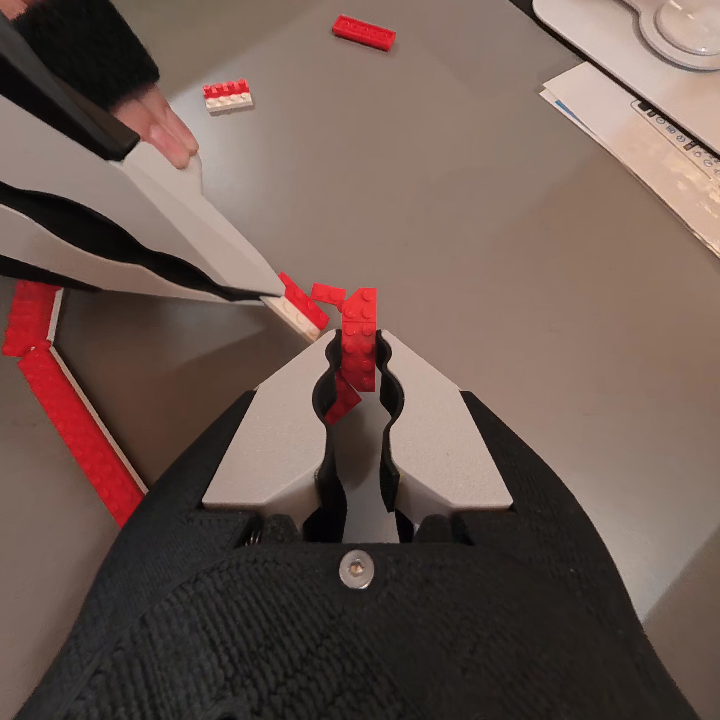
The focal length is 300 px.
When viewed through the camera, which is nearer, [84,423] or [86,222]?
[86,222]

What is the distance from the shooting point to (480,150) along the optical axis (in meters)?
0.219

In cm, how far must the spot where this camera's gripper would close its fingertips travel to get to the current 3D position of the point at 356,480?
7.8

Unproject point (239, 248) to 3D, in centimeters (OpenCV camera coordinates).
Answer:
(-4.4, -4.1, 11.1)

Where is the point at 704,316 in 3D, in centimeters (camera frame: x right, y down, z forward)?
(21.9, -2.8, 19.2)

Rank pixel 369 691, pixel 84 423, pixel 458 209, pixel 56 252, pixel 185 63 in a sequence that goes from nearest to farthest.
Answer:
pixel 369 691 → pixel 56 252 → pixel 84 423 → pixel 458 209 → pixel 185 63

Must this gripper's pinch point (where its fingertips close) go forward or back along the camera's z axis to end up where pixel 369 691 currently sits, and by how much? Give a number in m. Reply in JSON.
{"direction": "back", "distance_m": 0.115}

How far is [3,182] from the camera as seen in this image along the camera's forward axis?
89mm

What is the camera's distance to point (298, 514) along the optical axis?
0.233ft

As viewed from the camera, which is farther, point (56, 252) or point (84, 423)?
point (84, 423)

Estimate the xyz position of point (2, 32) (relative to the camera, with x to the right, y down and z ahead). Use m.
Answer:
(-0.074, -0.068, 0.062)

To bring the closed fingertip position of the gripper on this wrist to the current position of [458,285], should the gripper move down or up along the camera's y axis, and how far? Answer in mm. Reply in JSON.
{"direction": "up", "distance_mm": 34}

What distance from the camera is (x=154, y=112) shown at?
10.4cm

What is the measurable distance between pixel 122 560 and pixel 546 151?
1.015 feet

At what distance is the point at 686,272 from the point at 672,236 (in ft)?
0.090

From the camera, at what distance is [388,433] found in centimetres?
8.1

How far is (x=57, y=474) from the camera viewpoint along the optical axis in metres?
0.156

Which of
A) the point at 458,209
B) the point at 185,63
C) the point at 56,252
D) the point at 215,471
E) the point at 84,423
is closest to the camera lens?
the point at 215,471

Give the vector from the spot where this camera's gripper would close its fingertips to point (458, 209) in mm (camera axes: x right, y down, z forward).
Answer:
(68, -89, 53)

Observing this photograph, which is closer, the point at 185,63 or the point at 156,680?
the point at 156,680

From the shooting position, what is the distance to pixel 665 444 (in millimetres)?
171

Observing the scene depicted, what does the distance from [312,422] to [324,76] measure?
0.909ft

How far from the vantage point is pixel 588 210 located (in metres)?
0.209

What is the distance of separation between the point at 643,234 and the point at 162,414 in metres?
0.325

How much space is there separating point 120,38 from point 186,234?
5.8 centimetres

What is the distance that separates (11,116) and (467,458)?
0.134 m

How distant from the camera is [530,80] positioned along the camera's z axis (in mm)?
238
